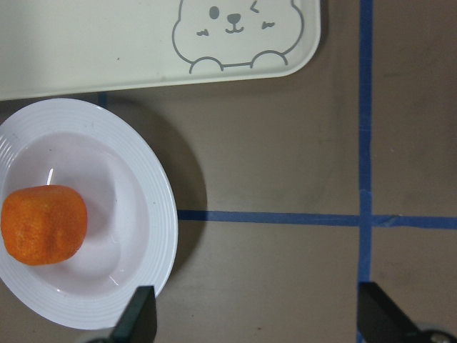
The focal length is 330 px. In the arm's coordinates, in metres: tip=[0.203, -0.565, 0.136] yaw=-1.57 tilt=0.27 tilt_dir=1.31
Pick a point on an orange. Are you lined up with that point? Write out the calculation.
Orange: pixel (43, 217)
Spot straight below the gripper: (284, 227)
Gap right in the picture ≈ -0.194 m
Gap up in the picture ≈ 0.017 m
Picture right, in the arm's axes = (cos(yaw), sin(yaw)) = (cos(-1.57), sin(-1.57)) = (0.001, -1.000)
Picture up, in the arm's axes = (-sin(yaw), cos(yaw)) = (1.000, 0.001)
Move = gap right · picture right + gap up · picture up = -0.194 · (0.001, -1.000) + 0.017 · (1.000, 0.001) = (0.017, 0.194) m
Goal = tip + move = (0.203, -0.565) + (0.017, 0.194) = (0.220, -0.371) m
Distance to move = √(0.017² + 0.194²) = 0.195 m
Lined up (within 0.02 m)? 0.195 ≥ 0.02, so no
